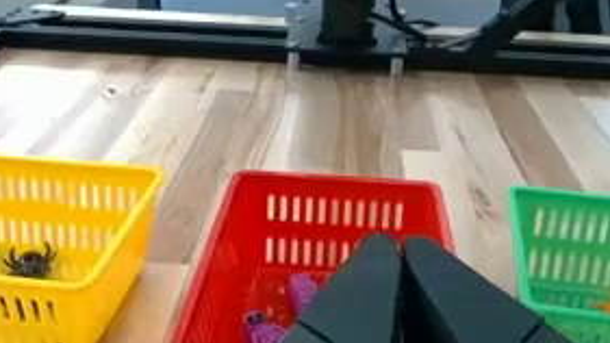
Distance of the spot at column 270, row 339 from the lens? Somewhere near 34.1cm.
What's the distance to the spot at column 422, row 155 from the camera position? It's roughly 55.3cm from the lens.
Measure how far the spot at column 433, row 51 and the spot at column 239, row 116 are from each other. 24.1cm or so.
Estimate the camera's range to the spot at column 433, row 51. Close to 73.3cm.
